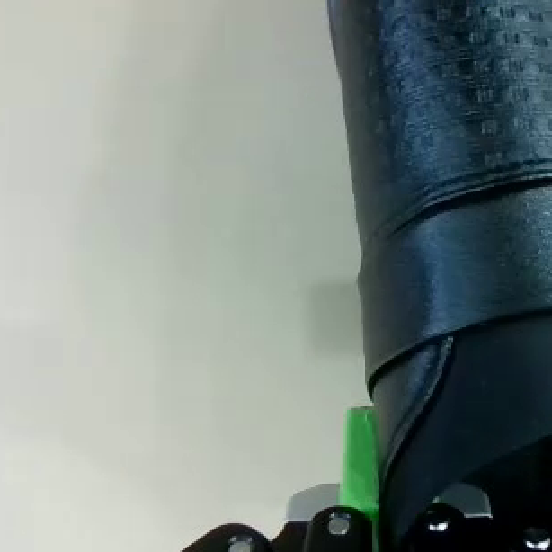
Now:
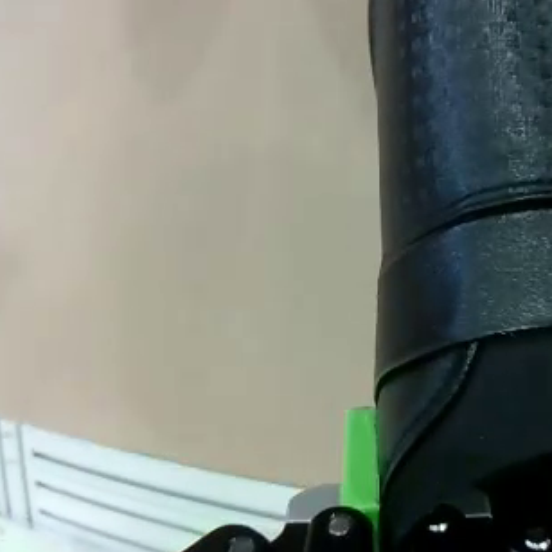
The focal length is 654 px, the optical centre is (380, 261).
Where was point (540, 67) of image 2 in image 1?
moved
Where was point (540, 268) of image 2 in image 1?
moved
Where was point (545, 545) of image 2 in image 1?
on the gripper
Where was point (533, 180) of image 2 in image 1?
moved
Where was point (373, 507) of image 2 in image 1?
on the gripper
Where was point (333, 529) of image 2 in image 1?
on the gripper
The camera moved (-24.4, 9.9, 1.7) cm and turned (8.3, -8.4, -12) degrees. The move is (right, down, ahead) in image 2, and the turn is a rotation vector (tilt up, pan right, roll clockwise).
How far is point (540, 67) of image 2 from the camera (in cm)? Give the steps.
Match in image 1: it moved, so can't triangulate
Depth ≈ 10.4 cm
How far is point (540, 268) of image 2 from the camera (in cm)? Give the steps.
Match in image 1: it moved, so can't triangulate
Depth ≈ 9.6 cm
